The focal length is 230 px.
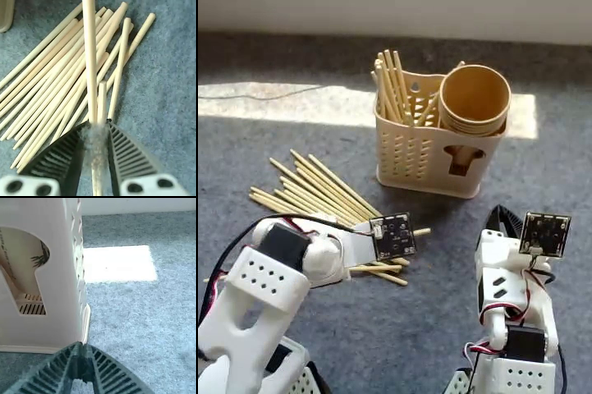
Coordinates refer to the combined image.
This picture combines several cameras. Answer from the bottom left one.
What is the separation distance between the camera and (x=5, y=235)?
13.6cm

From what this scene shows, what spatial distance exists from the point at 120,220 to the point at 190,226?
120 mm

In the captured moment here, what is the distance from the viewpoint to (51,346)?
0.719 ft

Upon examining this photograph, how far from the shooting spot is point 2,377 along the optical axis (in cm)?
20.5

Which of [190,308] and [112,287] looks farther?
[112,287]

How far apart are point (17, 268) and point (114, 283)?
157 millimetres

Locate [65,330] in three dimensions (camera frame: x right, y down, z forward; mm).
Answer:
(-28, 30, 198)

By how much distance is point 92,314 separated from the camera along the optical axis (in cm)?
25.7

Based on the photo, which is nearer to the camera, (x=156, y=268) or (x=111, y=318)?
(x=111, y=318)

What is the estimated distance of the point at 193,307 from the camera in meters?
0.263

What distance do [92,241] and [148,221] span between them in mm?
118

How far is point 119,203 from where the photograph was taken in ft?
1.417

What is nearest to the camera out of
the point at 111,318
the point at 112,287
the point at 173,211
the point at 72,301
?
the point at 72,301

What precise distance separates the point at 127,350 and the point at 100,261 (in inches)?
5.96

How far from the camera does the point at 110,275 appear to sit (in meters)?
0.307

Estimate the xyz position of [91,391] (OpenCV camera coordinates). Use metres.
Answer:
(-0.006, 0.082, 0.194)

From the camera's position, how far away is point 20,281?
0.169 m
